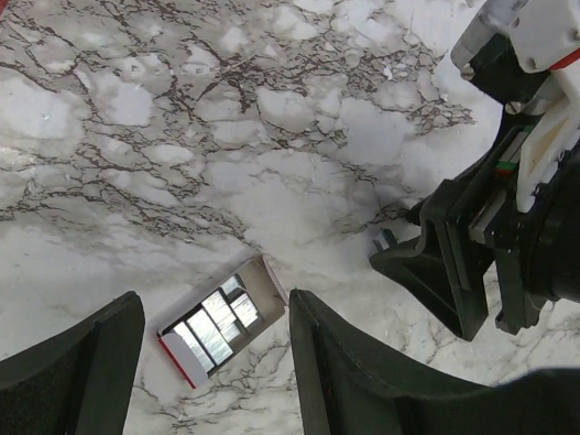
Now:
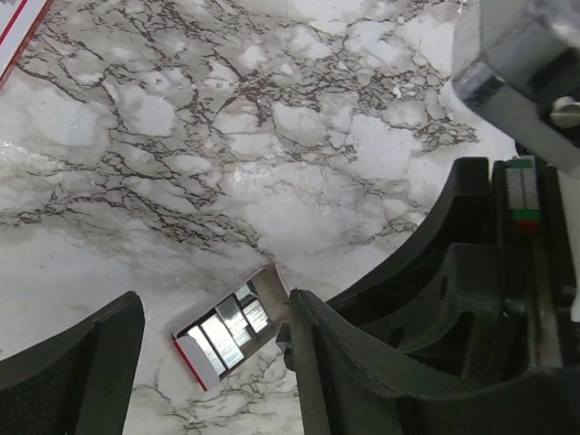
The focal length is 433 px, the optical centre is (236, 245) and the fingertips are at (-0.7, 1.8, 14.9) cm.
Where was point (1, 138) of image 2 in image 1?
out of view
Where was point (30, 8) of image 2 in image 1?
out of view
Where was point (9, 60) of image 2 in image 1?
out of view
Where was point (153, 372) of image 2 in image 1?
[139, 371]
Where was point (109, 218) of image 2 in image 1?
[87, 213]
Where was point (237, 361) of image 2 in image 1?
[226, 356]
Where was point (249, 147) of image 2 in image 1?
[232, 134]
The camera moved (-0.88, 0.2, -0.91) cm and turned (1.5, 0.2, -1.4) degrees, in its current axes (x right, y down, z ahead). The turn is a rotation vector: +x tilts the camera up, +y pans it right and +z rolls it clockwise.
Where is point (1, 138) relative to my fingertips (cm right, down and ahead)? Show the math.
Same point in image 1: out of view, so can't triangulate
Depth by eye ≈ 19.7 cm
Right of the camera = (x − centre x) × depth ÷ focal length = (1 − 236) × 19.7 ÷ 433 = -10.7 cm
Down from the camera = (y − centre y) × depth ÷ focal length = (138 − 245) × 19.7 ÷ 433 = -4.9 cm
Offset = (right, down, depth) − fingertips = (-10.7, -4.9, 19.7) − (-0.7, 1.8, 14.9) = (-10.0, -6.7, 4.8) cm
Would the fingertips close on that exact spot? no
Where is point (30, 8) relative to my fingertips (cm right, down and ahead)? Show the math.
Same point in image 1: out of view, so can't triangulate
Depth by eye ≈ 18.7 cm
Right of the camera ≈ -9.0 cm
Down from the camera ≈ -10.4 cm
Offset = (right, down, depth) − fingertips = (-9.0, -10.4, 18.7) − (-0.7, 1.8, 14.9) = (-8.3, -12.2, 3.8) cm
Would the fingertips close on that exact spot? no
